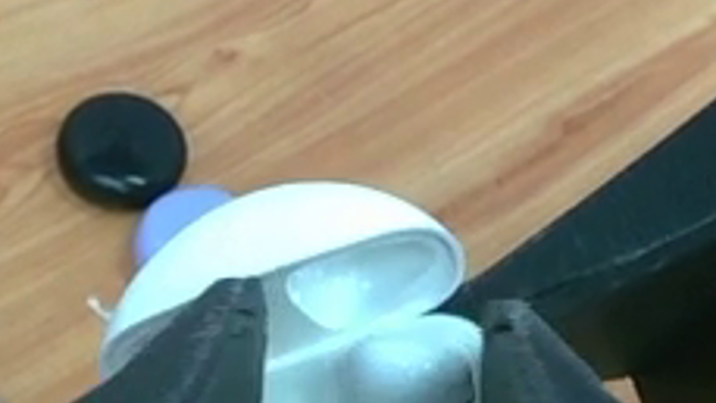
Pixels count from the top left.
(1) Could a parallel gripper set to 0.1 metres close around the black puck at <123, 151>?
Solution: Yes.
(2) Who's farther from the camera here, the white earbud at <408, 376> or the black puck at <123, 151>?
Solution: black puck
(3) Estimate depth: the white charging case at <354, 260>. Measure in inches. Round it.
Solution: 6
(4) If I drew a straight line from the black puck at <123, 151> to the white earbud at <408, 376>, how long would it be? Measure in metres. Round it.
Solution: 0.32
